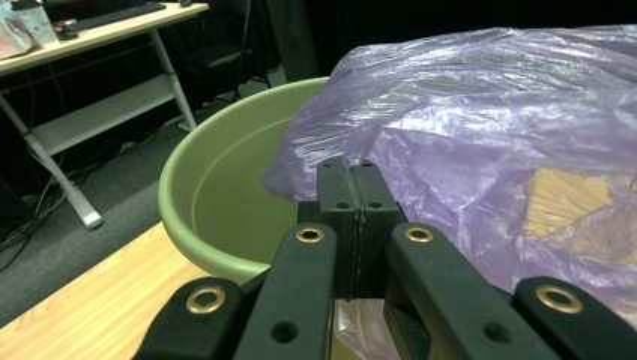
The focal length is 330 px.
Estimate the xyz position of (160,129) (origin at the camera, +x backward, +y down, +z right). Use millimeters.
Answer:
(-2188, -341, -1068)

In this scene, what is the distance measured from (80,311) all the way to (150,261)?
8.7 centimetres

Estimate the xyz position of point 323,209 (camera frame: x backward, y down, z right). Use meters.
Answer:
(-0.085, 0.008, 0.001)

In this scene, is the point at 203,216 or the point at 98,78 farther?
the point at 98,78

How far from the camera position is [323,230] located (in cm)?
7.6

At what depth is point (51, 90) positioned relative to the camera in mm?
1617

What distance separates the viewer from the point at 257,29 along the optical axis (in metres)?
1.973

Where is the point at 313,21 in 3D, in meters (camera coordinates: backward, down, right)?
(-1.439, -0.704, -0.024)

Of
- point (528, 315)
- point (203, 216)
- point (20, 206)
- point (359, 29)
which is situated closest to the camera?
point (528, 315)

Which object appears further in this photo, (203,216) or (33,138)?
(33,138)

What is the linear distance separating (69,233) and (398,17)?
1676 mm

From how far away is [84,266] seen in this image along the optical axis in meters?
1.315

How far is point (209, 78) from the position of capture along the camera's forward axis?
7.278ft

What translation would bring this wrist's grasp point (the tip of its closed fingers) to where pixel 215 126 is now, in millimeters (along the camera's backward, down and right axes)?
(-150, -51, -93)

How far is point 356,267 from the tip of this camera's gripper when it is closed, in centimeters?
3.1

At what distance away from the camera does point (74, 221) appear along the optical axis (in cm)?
155.0

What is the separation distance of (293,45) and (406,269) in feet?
4.957

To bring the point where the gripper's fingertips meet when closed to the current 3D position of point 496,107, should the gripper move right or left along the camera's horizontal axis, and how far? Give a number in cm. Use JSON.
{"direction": "right", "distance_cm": 5.5}

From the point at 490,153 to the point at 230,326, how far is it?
0.310ft

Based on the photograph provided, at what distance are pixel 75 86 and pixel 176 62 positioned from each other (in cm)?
55.0

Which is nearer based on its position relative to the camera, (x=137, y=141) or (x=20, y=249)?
(x=20, y=249)

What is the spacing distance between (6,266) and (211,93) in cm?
144.1

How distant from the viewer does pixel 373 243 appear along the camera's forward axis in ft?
0.282

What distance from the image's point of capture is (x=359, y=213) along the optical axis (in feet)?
0.282

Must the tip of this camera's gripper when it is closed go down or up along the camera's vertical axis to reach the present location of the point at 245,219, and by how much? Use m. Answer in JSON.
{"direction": "down", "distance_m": 0.027}

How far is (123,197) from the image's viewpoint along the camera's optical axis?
1659mm

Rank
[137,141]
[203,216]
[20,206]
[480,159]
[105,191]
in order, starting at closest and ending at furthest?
[480,159] → [203,216] → [20,206] → [105,191] → [137,141]
